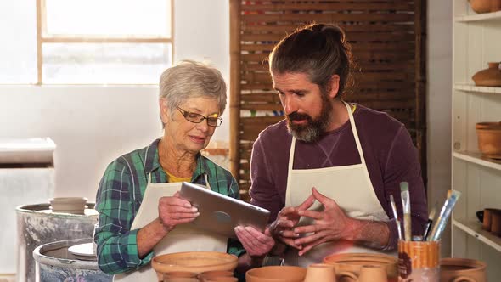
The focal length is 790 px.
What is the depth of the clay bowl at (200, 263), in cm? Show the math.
Edges: (151, 264), (237, 260)
Physical span across the view: about 23.3 cm
Apparent span = sqrt((237 - 151)^2 + (264 - 260)^2) = 86 px
Depth = focal length * physical span / apparent span = 790 * 23.3 / 86 = 214.0 cm
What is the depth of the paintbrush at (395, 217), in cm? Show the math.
Edges: (390, 195), (401, 239)
Physical span across the view: about 11.4 cm
Apparent span = sqrt((401 - 390)^2 + (239 - 195)^2) = 45 px
Depth = focal length * physical span / apparent span = 790 * 11.4 / 45 = 200.1 cm
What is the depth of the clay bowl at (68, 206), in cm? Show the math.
Edges: (49, 202), (86, 205)
Physical span across the view: about 19.3 cm
Apparent span = sqrt((86 - 49)^2 + (205 - 202)^2) = 37 px
Depth = focal length * physical span / apparent span = 790 * 19.3 / 37 = 412.1 cm
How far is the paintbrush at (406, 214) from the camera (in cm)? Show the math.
Edges: (404, 181), (408, 241)
Physical span across the view: about 14.6 cm
Apparent span = sqrt((408 - 404)^2 + (241 - 181)^2) = 60 px
Depth = focal length * physical span / apparent span = 790 * 14.6 / 60 = 192.2 cm
